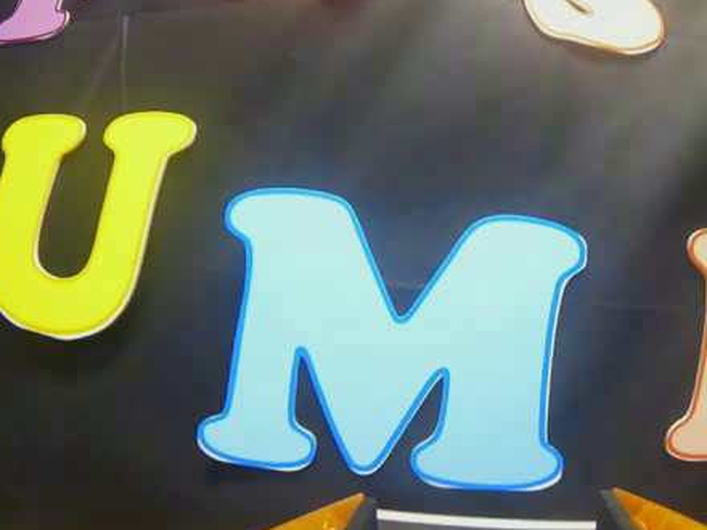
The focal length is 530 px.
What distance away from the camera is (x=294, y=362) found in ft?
1.506

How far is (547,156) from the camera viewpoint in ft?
1.513

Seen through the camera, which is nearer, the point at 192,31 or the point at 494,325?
the point at 494,325

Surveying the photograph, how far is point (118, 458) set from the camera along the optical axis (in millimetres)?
489

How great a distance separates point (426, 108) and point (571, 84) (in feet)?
0.513

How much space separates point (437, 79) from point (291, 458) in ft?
1.467

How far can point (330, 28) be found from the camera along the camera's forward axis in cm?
52.6

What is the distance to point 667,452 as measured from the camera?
1.338 feet

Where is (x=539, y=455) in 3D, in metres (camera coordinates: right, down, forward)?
(0.162, 0.201, 0.418)

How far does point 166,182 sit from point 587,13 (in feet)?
1.687

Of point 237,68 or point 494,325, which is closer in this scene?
point 494,325

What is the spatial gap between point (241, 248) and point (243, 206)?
0.046 m

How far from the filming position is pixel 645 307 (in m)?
0.427

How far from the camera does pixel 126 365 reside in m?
0.497

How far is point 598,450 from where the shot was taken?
41.7 centimetres

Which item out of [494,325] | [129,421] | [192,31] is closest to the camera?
[494,325]

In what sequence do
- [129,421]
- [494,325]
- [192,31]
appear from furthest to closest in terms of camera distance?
[192,31] → [129,421] → [494,325]

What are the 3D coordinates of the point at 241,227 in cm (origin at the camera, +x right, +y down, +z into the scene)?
(-11.0, -4.1, 49.2)

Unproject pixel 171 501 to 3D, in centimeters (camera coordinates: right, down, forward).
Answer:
(-21.4, 27.8, 47.5)

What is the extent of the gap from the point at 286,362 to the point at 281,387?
28 mm

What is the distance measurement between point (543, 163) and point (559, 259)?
11.0 cm

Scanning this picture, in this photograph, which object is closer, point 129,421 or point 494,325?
point 494,325

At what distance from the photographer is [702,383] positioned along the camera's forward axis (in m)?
0.410
